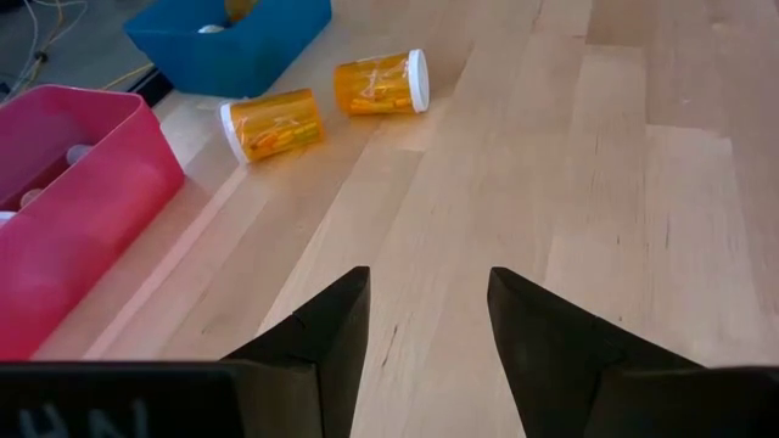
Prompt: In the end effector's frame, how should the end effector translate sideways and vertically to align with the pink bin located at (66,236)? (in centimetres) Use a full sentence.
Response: The gripper should go 20.6 centimetres to the left and 3.1 centimetres down.

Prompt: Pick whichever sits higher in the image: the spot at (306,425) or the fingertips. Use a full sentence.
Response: In the image, the fingertips appear higher than the spot at (306,425).

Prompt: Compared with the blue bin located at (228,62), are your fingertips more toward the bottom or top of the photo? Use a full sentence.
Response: The fingertips are closer to the bottom edge than the blue bin located at (228,62).

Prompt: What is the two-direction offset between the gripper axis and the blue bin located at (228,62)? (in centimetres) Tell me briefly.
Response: It's 15.5 centimetres to the left and 7.2 centimetres up.

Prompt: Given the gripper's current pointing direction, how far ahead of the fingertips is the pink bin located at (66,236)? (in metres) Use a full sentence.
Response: Along the gripper's pointing direction, the pink bin located at (66,236) lies ahead of the fingertips by 0.119 metres.

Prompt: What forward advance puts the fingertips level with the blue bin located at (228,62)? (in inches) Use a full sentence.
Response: Along the gripper's pointing direction, the blue bin located at (228,62) lies ahead of the fingertips by 10.8 inches.

